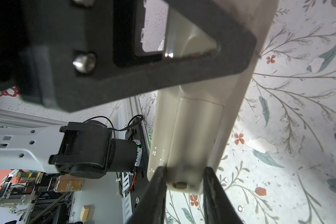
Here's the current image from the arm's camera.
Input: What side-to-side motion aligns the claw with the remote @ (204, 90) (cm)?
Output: right by 1.1
